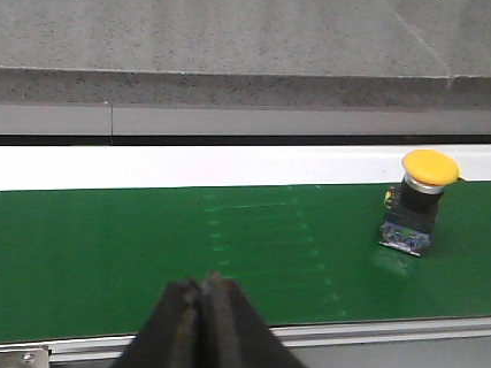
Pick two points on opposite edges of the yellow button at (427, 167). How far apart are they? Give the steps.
Actual size ≈ 3.8 cm
Endpoints: (405, 167), (458, 167)
Size in pixels = 458 - 405 = 53 px
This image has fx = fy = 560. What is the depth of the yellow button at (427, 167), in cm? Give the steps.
Distance = focal length * actual size / size in pixels = 560 * 3.8 / 53 = 40.2 cm
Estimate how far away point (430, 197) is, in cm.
40.6
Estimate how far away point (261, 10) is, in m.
0.734
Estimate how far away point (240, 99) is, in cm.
61.1
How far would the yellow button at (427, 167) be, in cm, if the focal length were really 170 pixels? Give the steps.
Distance = focal length * actual size / size in pixels = 170 * 3.8 / 53 = 12.2 cm
